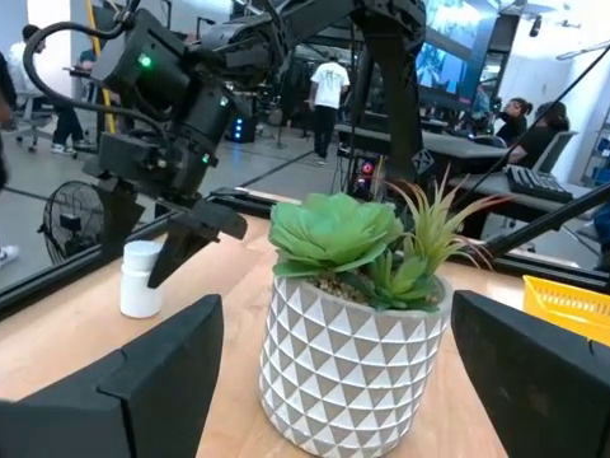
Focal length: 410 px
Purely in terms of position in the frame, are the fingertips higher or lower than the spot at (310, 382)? Higher.
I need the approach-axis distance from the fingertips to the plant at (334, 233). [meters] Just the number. 0.158
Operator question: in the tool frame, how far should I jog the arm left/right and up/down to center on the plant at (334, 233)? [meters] right 0.014 / down 0.037
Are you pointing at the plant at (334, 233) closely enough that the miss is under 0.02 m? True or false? False.
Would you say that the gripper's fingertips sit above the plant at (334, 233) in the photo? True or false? False.
